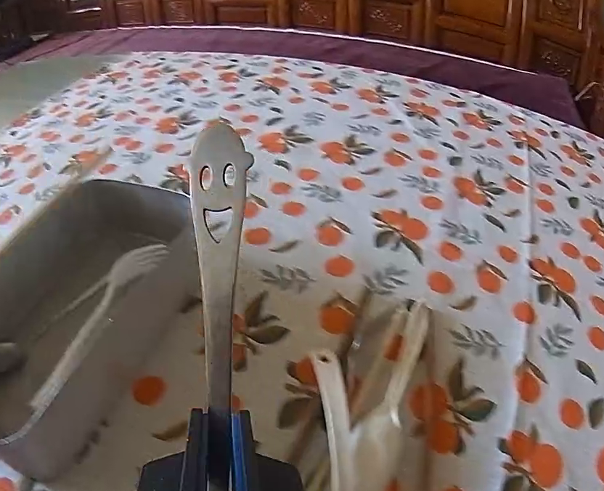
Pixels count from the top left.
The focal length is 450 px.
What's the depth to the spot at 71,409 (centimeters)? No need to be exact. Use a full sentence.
The photo places the spot at 71,409 at a depth of 20 cm.
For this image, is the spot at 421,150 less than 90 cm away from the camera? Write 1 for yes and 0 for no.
1
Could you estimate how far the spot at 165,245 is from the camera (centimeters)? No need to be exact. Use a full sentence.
The camera sees the spot at 165,245 at a depth of 34 cm.
